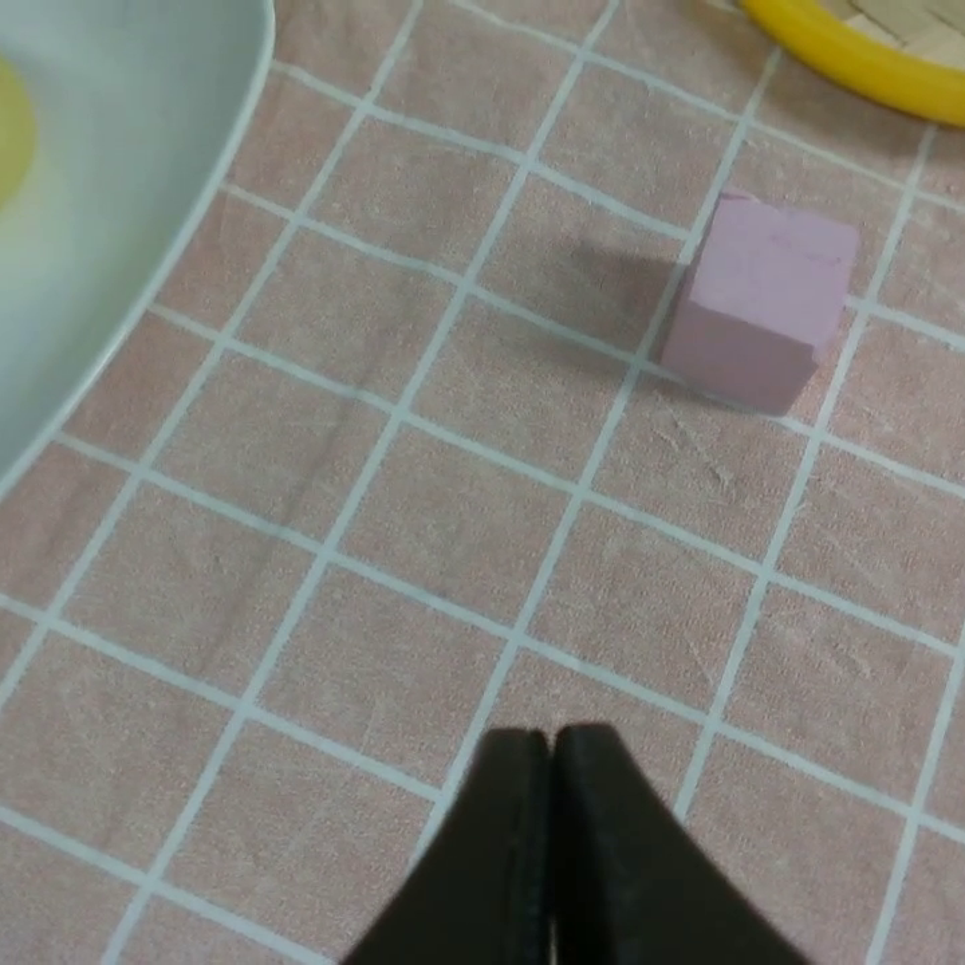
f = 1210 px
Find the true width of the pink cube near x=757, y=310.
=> Around 3.6 centimetres
